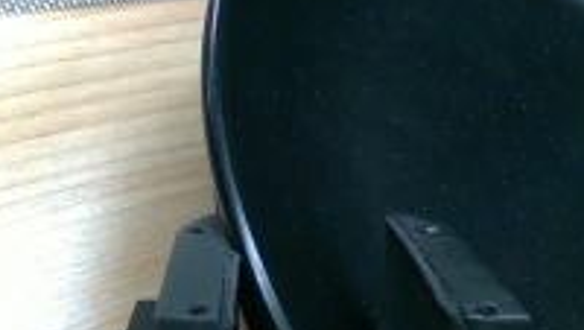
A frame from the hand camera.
Work out how far pixel <436, 89> is from the camera's viewpoint.
[A] 34.4 cm
[B] 11.4 cm
[C] 59.9 cm
[D] 19.8 cm
[D] 19.8 cm
How far would I have to move to get from pixel <77, 202> to pixel <159, 235> in a straight line?
[A] 2.0 cm
[B] 3.8 cm
[A] 2.0 cm
Estimate the camera's range to pixel <159, 235>.
[A] 7.2 cm
[B] 15.0 cm
[B] 15.0 cm
depth from camera for pixel <77, 202>
[A] 9.2 cm
[B] 14.5 cm
[C] 5.8 cm
[D] 23.0 cm
[B] 14.5 cm
Depth estimate for pixel <381, 208>, please.
[A] 33.9 cm
[B] 16.3 cm
[B] 16.3 cm
In the actual world, pixel <570, 232> is how far from pixel <436, 89>?
[A] 5.9 cm
[B] 0.6 cm
[C] 1.3 cm
[D] 2.8 cm
[A] 5.9 cm
What distance is pixel <296, 109> from the camera at?
[A] 23.8 cm
[B] 16.0 cm
[B] 16.0 cm
